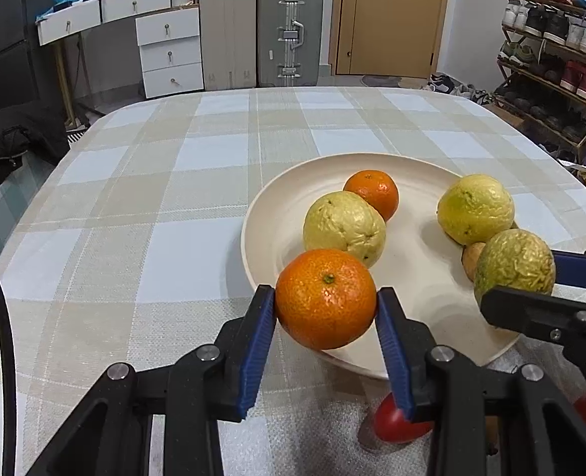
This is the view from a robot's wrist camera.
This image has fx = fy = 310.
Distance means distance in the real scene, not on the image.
Kindly provide the distance between the spot at column 533, row 131 and the spot at column 515, row 255.
1.944m.
Next: the spot at column 515, row 255 or the spot at column 206, row 111, which is closer to the camera?
The spot at column 515, row 255.
Is the spot at column 577, row 128 further away from the camera than the spot at column 135, row 88?
No.
Compute the depth of the spot at column 461, row 346 in camera coordinates.
0.148m.
In terms of depth, which comes first from the camera: the spot at column 533, row 131 or the spot at column 385, row 146?
The spot at column 385, row 146.
How far would I have to move to get from the spot at column 385, row 146 to the spot at column 461, row 346 in a straight line?
0.246m.
